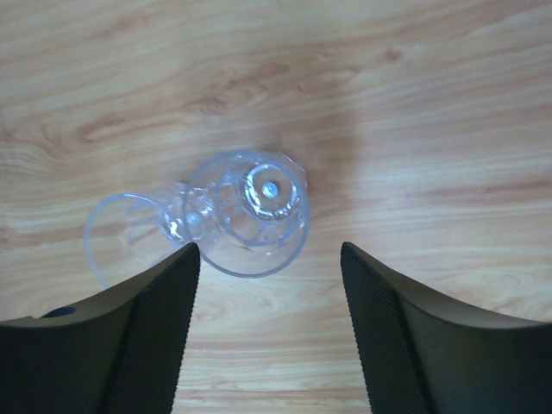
### distance camera the spot at <513, 63>
A. 128 centimeters B. 73 centimeters C. 41 centimeters D. 23 centimeters
D

### Tell which is farther away: the spot at <498, 320> or the spot at <466, 174>.
A. the spot at <466, 174> B. the spot at <498, 320>
A

### Quick one: the spot at <435, 323> or the spot at <235, 136>, which is farther out from the camera?
A. the spot at <435, 323> B. the spot at <235, 136>
B

### What's the straight distance from the spot at <435, 323> over to the spot at <513, 63>?
A. 48 centimeters B. 25 centimeters C. 90 centimeters
B

### So how far away from us is the spot at <312, 106> in this picture?
A. 93 centimeters B. 27 centimeters C. 50 centimeters
B

### distance from camera to the spot at <536, 111>?
A. 9 centimeters B. 24 centimeters C. 15 centimeters D. 38 centimeters
B

### Give me the direct distance from the spot at <498, 320> to the spot at <536, 111>.
A. 38 centimeters B. 25 centimeters
B

